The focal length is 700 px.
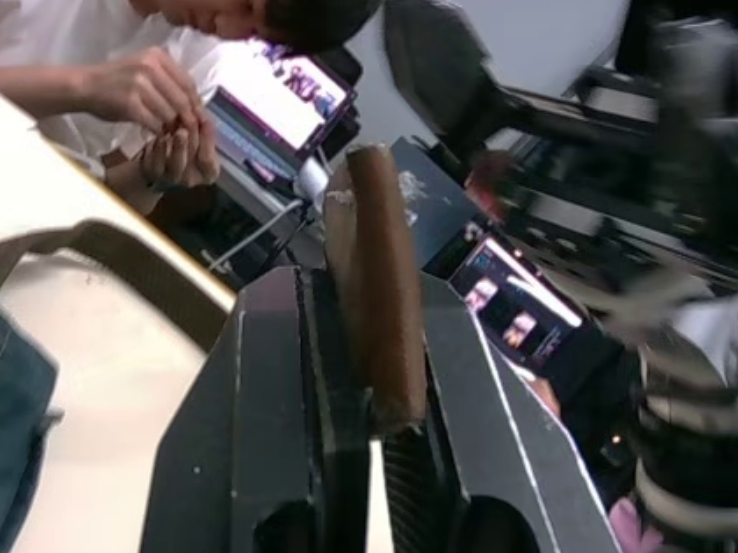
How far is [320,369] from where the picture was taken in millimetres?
68

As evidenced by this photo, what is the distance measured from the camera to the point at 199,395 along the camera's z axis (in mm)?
68

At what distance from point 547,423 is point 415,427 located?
0.01 meters

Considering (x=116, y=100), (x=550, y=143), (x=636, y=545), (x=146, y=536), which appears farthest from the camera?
(x=116, y=100)

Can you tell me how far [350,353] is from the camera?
6.8cm

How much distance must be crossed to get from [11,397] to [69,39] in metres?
0.70

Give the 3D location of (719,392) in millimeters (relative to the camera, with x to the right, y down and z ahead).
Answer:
(138, 46, 286)

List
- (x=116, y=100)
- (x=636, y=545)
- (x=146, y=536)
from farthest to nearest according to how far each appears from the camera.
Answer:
(x=116, y=100), (x=636, y=545), (x=146, y=536)

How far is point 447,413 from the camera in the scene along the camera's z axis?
0.07 m

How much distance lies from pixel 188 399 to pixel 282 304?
15mm

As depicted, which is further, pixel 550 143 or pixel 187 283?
pixel 187 283

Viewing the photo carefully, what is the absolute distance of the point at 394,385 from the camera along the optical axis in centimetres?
6.3

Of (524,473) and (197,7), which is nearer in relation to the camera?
(524,473)

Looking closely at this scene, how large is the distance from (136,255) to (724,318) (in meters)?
0.32

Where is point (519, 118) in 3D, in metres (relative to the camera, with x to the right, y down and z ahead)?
(0.044, -0.047, 0.208)

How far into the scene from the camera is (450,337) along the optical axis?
76 millimetres

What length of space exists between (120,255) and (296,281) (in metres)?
0.37

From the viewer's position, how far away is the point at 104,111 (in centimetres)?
74.0

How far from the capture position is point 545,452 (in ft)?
0.21

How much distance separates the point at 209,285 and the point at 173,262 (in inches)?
1.07

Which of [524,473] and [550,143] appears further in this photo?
[550,143]

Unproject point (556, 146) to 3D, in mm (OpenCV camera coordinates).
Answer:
(54, -38, 206)

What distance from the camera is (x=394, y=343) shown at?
2.51 inches
